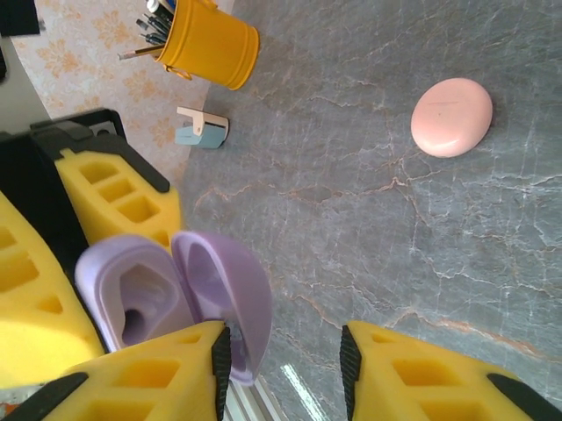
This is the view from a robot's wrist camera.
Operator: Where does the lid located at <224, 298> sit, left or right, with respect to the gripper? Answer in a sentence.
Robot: From the hand's current position, the lid located at <224, 298> is to the left.
